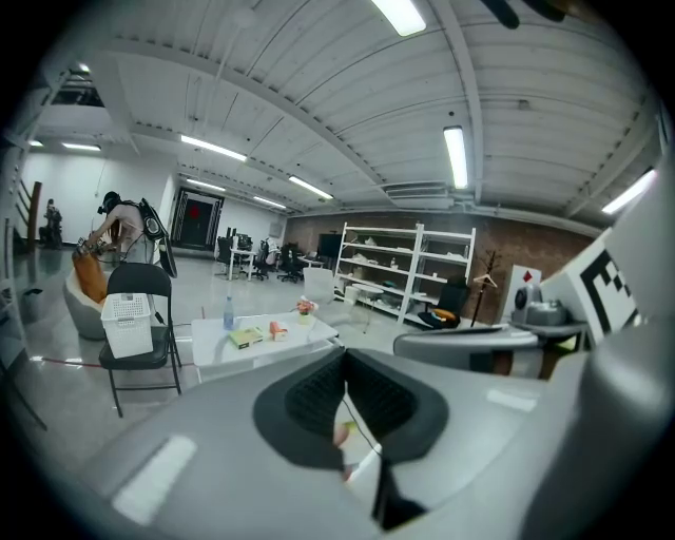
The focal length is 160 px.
<question>How far into the scene is the table at pixel (210, 354), counting from the camera (metres)?</question>
<answer>About 0.62 m.</answer>
<question>Does the camera see pixel (208, 288) at a greater distance than pixel (309, 282)? (yes/no)</question>
<answer>yes</answer>
<question>At what distance from the camera does pixel (420, 207) appear (metres)?</question>
<answer>Somewhere near 3.40 m.</answer>
<question>Depth estimate for pixel (257, 239), please. I need it in metres.</question>
<answer>Approximately 5.91 m.</answer>
<question>How much more remote from the camera is pixel (480, 217) than pixel (235, 152) (metres)?</question>
<answer>Estimated 0.64 m.</answer>
<question>Let me check the distance from pixel (480, 217) to pixel (208, 288). I need it in metres.</question>
<answer>It's about 5.70 m.</answer>
<question>If I'm looking through this camera, how far away is pixel (438, 283) (metres)?</question>
<answer>3.14 m, roughly.</answer>
